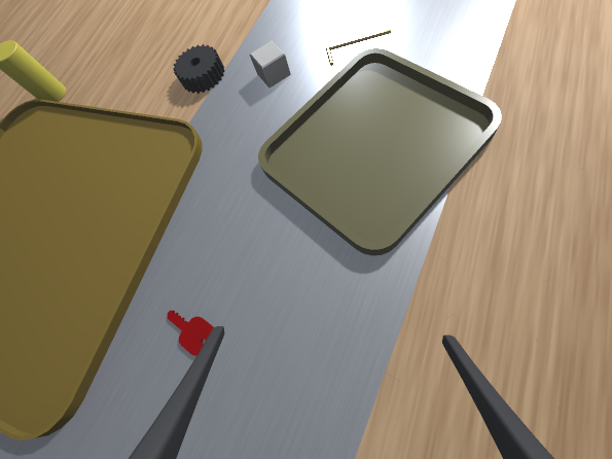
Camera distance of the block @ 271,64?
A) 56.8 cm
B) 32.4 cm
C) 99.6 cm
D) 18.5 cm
B
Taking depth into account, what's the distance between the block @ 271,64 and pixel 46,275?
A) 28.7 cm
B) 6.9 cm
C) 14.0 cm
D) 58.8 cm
A
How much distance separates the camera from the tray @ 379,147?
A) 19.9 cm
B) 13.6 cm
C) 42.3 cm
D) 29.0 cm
D
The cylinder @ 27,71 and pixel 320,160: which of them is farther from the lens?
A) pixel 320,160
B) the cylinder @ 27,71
B
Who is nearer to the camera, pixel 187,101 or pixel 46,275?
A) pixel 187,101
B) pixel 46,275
B
